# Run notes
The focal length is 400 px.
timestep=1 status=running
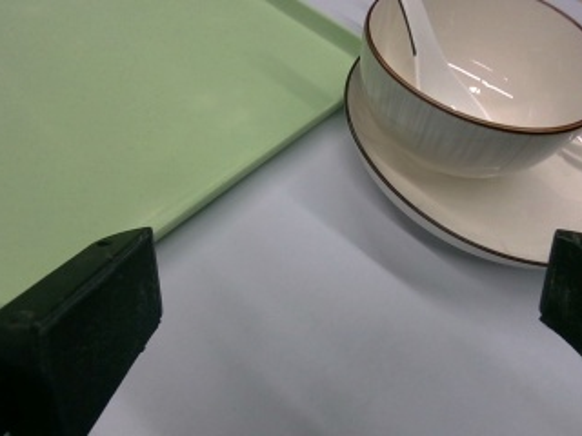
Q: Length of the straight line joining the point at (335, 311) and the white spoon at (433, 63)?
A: around 14.0 centimeters
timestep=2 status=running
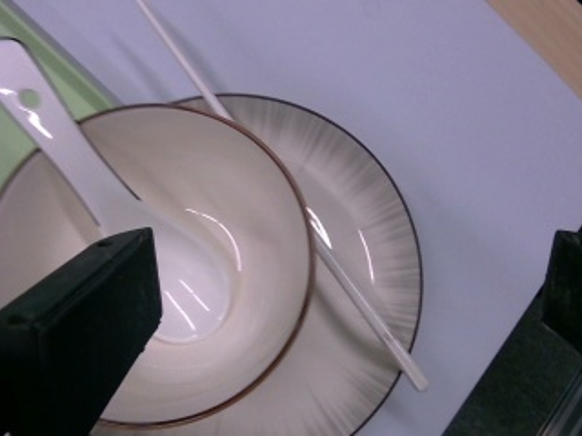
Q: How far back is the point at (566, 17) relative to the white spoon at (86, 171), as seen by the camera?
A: around 15.9 centimeters
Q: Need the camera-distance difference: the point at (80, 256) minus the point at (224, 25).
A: around -16.6 centimeters
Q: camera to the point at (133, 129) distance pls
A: around 16.0 centimeters
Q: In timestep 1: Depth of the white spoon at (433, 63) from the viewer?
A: around 20.6 centimeters
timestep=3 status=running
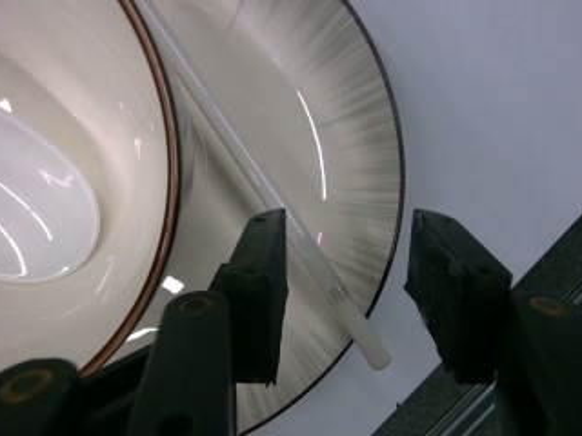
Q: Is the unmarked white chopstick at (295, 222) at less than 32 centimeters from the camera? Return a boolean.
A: true
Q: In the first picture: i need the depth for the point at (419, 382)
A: around 16.2 centimeters
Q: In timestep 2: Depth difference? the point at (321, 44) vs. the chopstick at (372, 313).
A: around 5.3 centimeters
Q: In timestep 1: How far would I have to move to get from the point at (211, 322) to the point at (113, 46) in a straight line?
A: around 19.8 centimeters
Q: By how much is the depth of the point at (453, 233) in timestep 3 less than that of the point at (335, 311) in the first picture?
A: 8.9 centimeters
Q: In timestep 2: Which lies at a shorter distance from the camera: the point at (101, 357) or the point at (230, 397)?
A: the point at (101, 357)
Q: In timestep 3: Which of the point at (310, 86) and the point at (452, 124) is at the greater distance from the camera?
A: the point at (452, 124)
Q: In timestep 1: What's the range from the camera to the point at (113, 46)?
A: around 26.2 centimeters
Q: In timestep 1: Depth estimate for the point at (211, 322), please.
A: around 17.0 centimeters
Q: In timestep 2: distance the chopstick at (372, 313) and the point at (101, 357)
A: around 14.8 centimeters
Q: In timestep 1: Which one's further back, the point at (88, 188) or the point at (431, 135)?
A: the point at (88, 188)
